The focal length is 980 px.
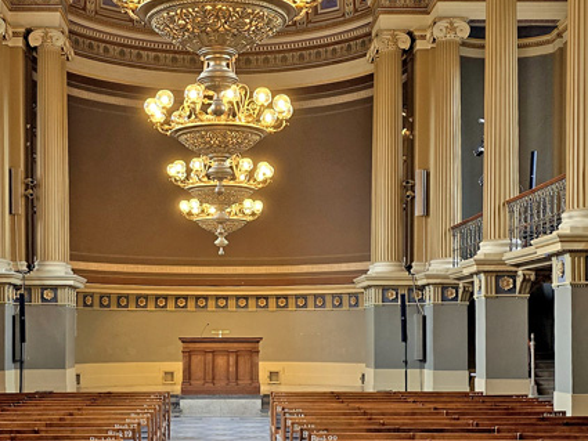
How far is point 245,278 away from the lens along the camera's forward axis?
26.9 meters

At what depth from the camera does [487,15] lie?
1680 centimetres

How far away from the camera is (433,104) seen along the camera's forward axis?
21.4 meters

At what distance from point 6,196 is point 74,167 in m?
6.01

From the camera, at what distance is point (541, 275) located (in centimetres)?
1520

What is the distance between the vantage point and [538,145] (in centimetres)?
2329

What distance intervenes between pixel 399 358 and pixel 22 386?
26.6 ft

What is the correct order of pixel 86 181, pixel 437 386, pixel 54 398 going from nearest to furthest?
pixel 54 398 → pixel 437 386 → pixel 86 181

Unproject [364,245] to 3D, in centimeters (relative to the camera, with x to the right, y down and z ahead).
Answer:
(185, 68, 2601)

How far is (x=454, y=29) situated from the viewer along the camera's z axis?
21303 millimetres

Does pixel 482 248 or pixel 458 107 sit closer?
pixel 482 248

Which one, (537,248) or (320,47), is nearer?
(537,248)

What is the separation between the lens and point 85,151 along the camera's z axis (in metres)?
26.0

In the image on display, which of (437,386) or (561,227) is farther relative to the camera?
(437,386)

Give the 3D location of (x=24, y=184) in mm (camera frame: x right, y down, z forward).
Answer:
(-6012, -794, 21556)

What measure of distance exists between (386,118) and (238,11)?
12.5 m

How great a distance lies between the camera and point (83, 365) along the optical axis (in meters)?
24.7

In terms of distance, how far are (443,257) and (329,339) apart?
658cm

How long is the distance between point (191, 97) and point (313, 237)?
12.2m

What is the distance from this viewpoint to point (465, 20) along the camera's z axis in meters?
21.5

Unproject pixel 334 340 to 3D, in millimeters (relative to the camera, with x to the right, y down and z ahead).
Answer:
(1056, 3214, 25851)

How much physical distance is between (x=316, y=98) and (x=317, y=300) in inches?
216

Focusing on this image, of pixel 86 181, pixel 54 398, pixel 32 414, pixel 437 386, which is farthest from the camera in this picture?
pixel 86 181
